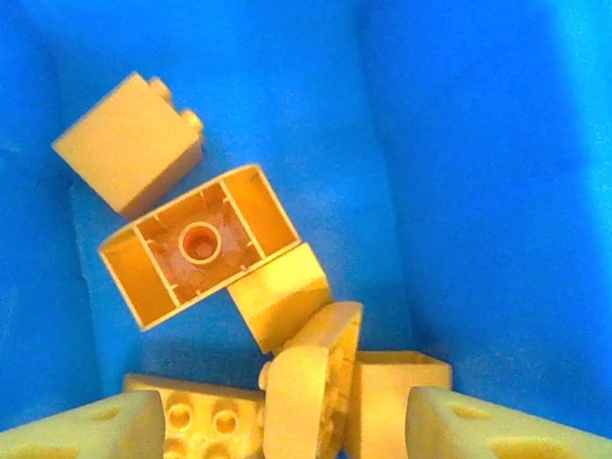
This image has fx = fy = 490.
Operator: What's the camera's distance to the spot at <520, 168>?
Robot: 0.124 m
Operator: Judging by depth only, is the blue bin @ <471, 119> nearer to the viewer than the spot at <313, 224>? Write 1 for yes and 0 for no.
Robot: 1
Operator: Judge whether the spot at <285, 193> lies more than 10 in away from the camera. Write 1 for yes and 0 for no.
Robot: 0
